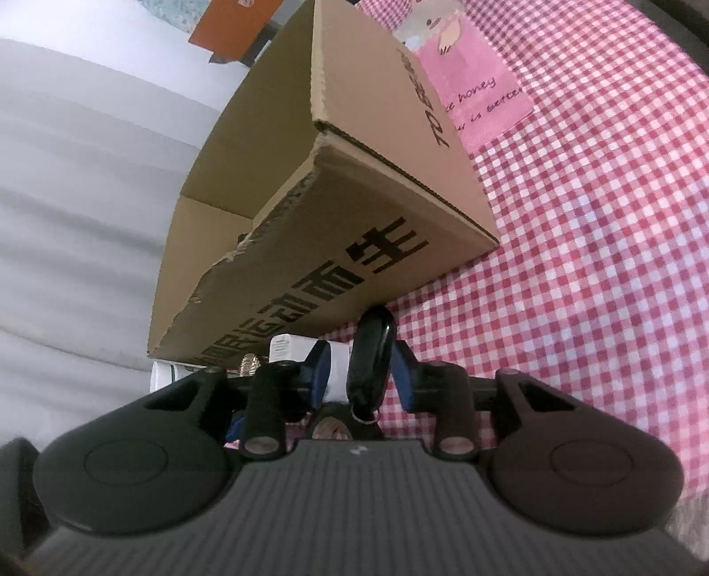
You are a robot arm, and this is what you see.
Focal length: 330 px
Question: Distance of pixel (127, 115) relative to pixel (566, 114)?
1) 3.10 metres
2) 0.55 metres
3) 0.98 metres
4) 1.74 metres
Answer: 4)

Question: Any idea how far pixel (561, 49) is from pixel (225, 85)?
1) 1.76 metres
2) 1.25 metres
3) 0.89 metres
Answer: 1)

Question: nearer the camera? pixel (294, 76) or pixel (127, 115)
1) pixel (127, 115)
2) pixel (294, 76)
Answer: 2)

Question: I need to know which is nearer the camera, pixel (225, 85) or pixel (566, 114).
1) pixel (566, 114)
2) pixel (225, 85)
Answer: 1)

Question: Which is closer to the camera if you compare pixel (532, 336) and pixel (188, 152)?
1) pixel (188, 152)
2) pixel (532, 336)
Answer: 2)

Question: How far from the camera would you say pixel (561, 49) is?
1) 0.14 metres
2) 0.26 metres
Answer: 1)

